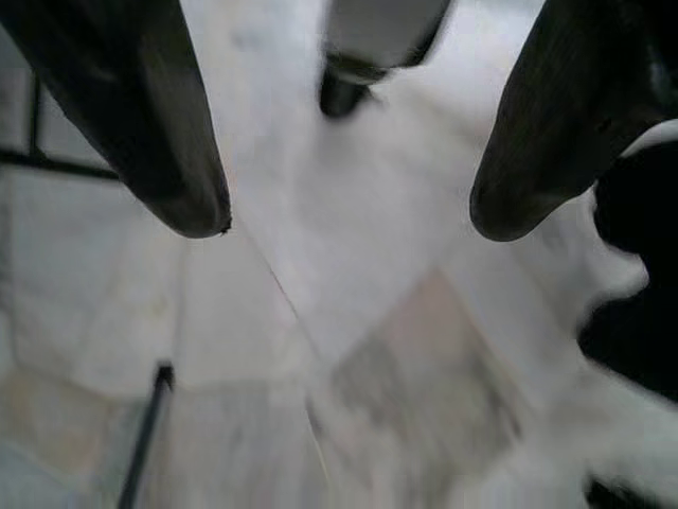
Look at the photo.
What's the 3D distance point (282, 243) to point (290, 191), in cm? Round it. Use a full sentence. Point (282, 243) and point (290, 191) sit about 8 centimetres from each other.
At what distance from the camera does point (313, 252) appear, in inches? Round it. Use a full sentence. The z-distance from the camera to point (313, 252) is 25 inches.
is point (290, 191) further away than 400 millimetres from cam Yes.
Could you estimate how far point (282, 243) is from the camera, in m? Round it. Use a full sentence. The range from the camera to point (282, 243) is 0.62 metres.
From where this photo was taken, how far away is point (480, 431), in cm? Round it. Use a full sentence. Point (480, 431) sits 67 centimetres from the camera.
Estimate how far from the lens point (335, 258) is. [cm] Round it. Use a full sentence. Seen from the camera, point (335, 258) lies at a depth of 63 centimetres.
